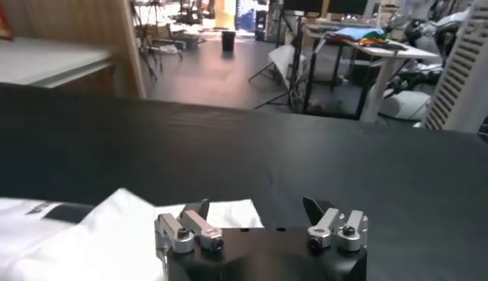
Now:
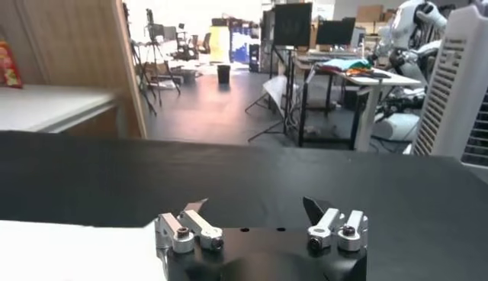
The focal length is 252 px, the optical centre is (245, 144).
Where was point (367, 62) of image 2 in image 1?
[382, 33]
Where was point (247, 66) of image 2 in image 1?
[253, 34]
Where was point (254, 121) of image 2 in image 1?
[257, 92]
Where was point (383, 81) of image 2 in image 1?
[399, 53]
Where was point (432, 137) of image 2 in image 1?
[445, 115]
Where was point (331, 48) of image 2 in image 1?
[343, 17]
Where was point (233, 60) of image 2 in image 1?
[238, 27]
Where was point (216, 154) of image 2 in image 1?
[218, 117]
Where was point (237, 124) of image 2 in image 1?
[240, 93]
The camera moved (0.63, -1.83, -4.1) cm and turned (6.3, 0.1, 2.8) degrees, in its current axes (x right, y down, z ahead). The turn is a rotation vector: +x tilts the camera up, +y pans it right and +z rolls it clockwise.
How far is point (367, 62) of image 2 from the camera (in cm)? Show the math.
Match in image 1: (382, 33)
Lens distortion: small
With the camera's turn undone = (382, 33) rotated by (-6.3, -0.1, -2.8) degrees = (371, 59)
Parallax in x = 371 - 367 = 4 px, too small to triangulate
Estimated depth ≈ 162.0 cm
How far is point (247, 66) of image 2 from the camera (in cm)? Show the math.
Match in image 1: (253, 34)
Lens distortion: small
With the camera's turn undone = (253, 34) rotated by (-6.3, -0.1, -2.8) degrees = (248, 65)
Parallax in x = 248 - 247 = 1 px, too small to triangulate
Estimated depth ≈ 652.7 cm
